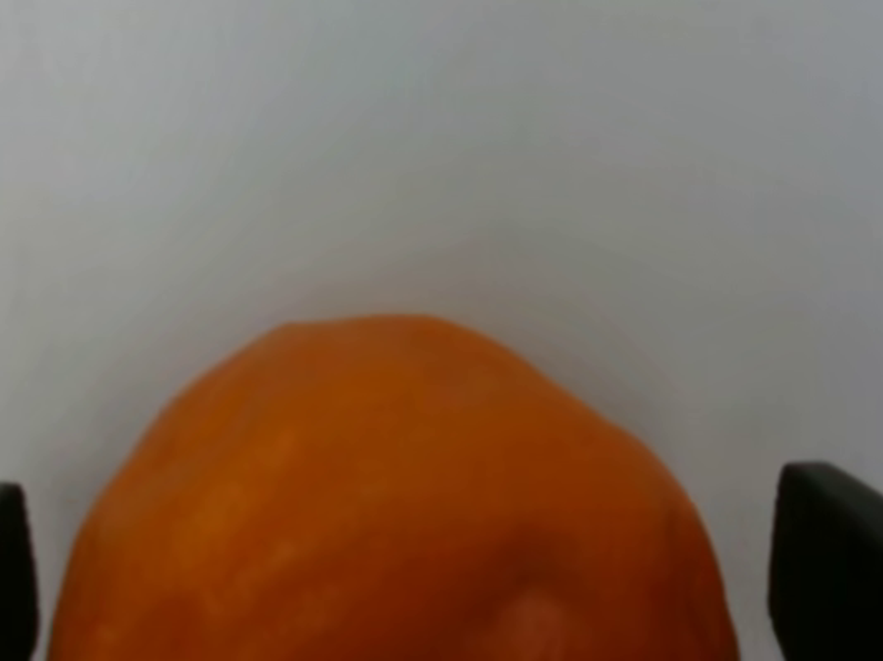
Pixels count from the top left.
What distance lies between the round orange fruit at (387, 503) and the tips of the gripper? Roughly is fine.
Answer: Estimated at 31 millimeters.
